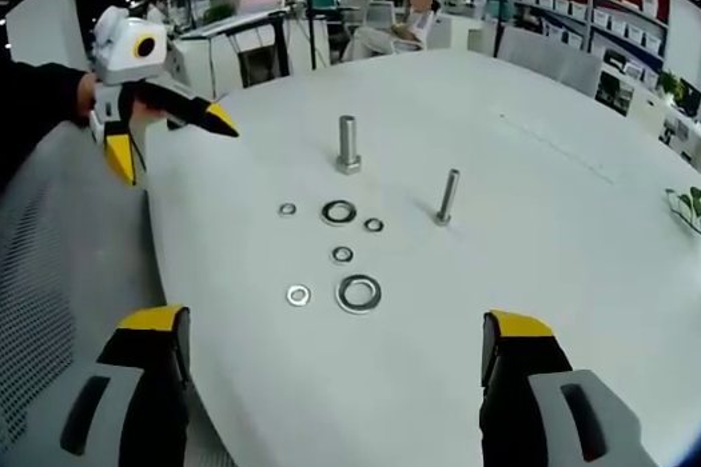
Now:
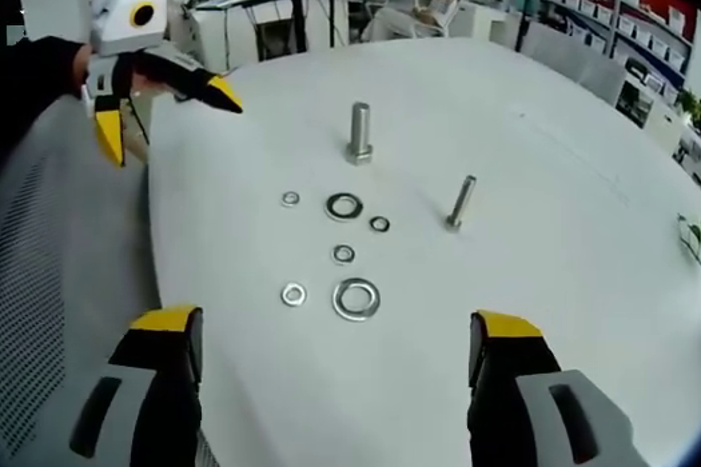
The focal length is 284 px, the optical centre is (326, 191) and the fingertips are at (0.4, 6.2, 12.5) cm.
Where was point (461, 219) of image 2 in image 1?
[450, 213]
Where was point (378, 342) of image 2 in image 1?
[382, 332]
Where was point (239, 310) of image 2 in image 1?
[246, 313]
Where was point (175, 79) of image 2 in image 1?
[174, 107]
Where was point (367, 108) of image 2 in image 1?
[353, 120]
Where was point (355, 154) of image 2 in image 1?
[345, 164]
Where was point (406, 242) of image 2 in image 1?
[400, 239]
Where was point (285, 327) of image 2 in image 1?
[291, 326]
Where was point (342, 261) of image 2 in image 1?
[341, 261]
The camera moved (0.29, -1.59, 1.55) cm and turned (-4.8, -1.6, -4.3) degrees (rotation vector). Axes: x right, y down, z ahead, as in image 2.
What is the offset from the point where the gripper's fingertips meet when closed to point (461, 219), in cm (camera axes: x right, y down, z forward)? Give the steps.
Match in image 1: (450, 213)
Lens distortion: small
With the camera's turn undone = (450, 213) rotated by (4.8, 1.6, 4.3) degrees = (458, 199)
Shift in y = 199 - 219 = -20 px
Pixels from centre = 199 - 191 = 8 px
Depth = (focal length * move down - pixels from centre * move ahead) / shift = (284 * (-1.59) - 8 * 1.55) / (-20) = (-451.56 - 12.4) / (-20) = -463.96 / (-20) = 23.2 cm
Right of the camera: about 12.0 cm
Down from the camera: about 2.5 cm
From the fingertips = (right, down, depth) - fingertips = (12.0, 2.5, 23.2) - (0.4, 6.2, 12.5) = (11.6, -3.7, 10.7) cm
Between the fingers? no
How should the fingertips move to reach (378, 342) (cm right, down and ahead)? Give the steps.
Match in image 1: (382, 332)
Lens distortion: too large to triangulate
Depth by eye: about 17.2 cm
Right of the camera: about 3.6 cm
Down from the camera: about 10.3 cm
From the fingertips = (right, down, depth) - fingertips = (3.6, 10.3, 17.2) - (0.4, 6.2, 12.5) = (3.2, 4.1, 4.7) cm
Between the fingers? no
